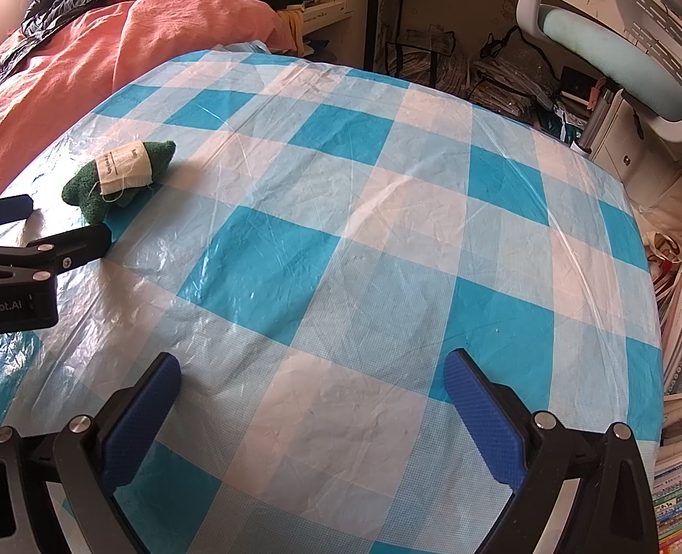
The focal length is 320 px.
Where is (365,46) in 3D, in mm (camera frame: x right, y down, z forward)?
(103, -785, 887)

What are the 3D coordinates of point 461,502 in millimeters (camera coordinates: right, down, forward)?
(44, 79, 86)

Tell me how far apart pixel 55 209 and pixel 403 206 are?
0.219 meters

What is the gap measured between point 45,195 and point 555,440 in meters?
0.297

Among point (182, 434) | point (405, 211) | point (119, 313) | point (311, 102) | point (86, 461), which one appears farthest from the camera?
point (311, 102)

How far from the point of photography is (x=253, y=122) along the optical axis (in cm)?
19.2

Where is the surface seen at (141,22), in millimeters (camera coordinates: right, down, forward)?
(-258, -345, 260)

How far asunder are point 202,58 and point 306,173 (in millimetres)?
233

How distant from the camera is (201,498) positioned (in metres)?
0.082

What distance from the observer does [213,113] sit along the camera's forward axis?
7.84 inches

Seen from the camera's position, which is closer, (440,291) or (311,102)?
(440,291)

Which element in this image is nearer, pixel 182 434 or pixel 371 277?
pixel 182 434

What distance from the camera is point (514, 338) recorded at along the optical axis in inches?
4.78

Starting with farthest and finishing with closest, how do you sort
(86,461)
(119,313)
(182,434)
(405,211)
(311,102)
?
(311,102) > (405,211) > (119,313) > (182,434) > (86,461)

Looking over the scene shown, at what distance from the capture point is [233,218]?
0.480ft

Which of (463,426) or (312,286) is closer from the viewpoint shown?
(463,426)

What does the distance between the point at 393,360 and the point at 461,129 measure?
0.175 m

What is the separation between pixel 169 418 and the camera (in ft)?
0.313

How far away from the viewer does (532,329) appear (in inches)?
4.87

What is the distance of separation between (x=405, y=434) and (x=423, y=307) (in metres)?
0.051

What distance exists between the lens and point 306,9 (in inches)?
20.52

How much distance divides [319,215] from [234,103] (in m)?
0.134

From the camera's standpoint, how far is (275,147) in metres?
0.177
